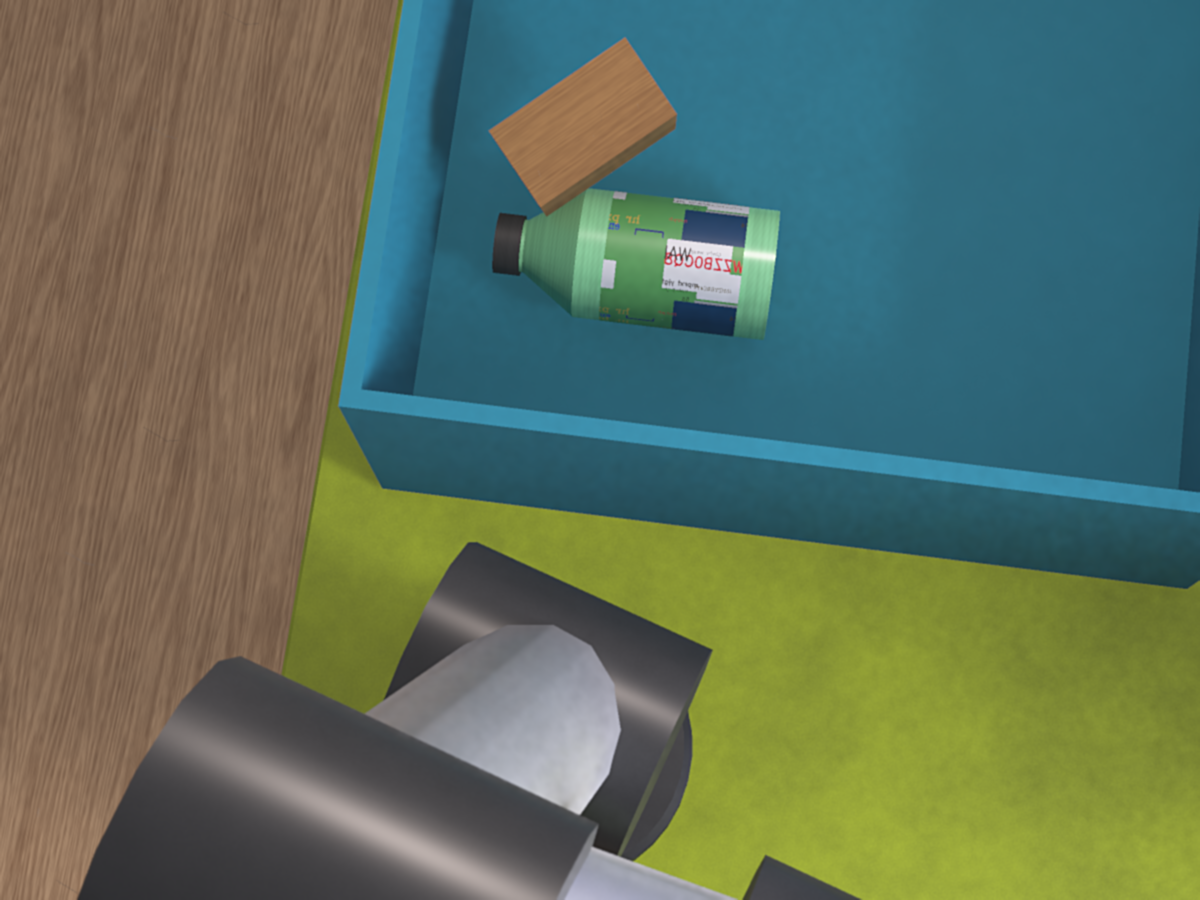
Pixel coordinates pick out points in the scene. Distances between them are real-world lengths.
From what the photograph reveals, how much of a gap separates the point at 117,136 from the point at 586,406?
2.848 ft

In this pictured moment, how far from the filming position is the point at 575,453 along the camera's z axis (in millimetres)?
994

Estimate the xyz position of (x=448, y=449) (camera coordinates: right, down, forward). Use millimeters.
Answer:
(-68, 0, 1021)

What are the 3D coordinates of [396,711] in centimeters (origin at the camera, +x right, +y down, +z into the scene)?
(-6.1, 7.8, 67.8)

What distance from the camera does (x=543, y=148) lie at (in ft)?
3.427

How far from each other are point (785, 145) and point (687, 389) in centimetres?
13.9

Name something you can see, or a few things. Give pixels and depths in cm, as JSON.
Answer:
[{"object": "block", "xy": [585, 127], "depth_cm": 104.4}]

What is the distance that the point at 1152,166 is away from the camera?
1159mm

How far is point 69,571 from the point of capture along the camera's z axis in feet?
5.879

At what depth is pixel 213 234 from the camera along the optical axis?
6.077 feet

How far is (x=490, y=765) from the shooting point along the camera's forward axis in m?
0.657

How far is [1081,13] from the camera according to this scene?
1.178 meters

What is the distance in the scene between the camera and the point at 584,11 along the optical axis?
1.183 metres

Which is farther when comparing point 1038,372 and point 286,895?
point 1038,372

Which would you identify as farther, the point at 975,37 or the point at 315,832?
the point at 975,37

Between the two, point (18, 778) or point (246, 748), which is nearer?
point (246, 748)

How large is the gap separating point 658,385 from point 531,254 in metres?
0.094

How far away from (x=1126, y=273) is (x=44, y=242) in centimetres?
101.2
